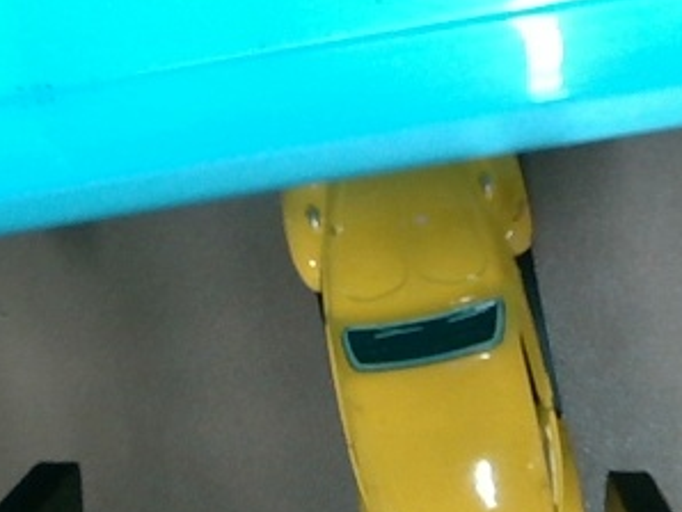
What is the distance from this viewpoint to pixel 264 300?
7.91 inches

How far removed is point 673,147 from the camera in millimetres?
181

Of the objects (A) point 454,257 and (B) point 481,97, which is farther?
(A) point 454,257

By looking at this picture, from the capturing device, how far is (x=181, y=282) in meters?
0.20

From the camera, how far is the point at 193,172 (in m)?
0.10

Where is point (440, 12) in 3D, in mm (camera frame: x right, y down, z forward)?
(20, -50, 178)

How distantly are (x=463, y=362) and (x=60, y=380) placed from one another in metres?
0.10

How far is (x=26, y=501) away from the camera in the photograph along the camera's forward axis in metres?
0.14

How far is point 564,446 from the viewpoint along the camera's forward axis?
0.17m

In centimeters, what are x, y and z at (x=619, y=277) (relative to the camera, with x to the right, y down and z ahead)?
(6.1, 0.5, 19.1)

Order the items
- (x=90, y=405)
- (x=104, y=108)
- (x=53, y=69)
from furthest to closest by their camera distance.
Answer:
(x=90, y=405) > (x=53, y=69) > (x=104, y=108)

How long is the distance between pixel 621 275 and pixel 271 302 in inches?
3.05

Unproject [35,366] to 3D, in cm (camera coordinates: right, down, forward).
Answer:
(-7.0, 2.5, 21.2)

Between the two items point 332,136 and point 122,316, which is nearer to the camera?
point 332,136

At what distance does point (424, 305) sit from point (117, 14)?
0.293ft

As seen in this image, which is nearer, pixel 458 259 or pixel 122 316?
pixel 458 259

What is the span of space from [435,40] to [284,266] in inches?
2.42

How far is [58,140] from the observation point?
0.443 feet

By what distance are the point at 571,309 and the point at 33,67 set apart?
0.13 m

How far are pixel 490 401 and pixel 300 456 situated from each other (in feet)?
0.21

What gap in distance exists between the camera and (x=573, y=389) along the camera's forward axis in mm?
200

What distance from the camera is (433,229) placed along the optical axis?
164 millimetres

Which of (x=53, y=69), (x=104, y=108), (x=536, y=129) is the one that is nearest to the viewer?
(x=536, y=129)
